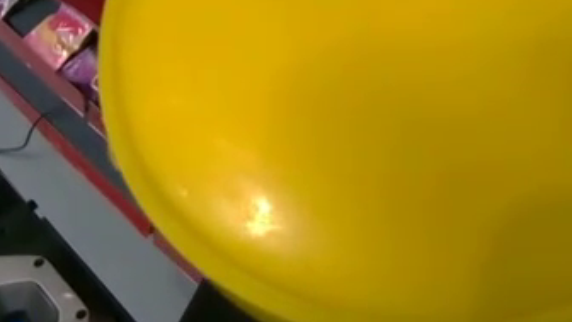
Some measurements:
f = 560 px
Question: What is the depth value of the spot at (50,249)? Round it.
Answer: 0.5 meters

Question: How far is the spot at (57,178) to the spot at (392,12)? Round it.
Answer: 1.5 meters

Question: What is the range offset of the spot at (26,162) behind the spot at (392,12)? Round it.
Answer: 1.4 meters

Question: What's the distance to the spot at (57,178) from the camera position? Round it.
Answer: 1.5 meters

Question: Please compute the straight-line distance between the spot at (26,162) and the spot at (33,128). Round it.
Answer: 0.1 meters

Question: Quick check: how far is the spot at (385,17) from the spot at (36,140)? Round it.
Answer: 1.6 meters

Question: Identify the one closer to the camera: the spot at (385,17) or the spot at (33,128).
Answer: The spot at (385,17)

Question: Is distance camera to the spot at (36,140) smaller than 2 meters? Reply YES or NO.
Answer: YES

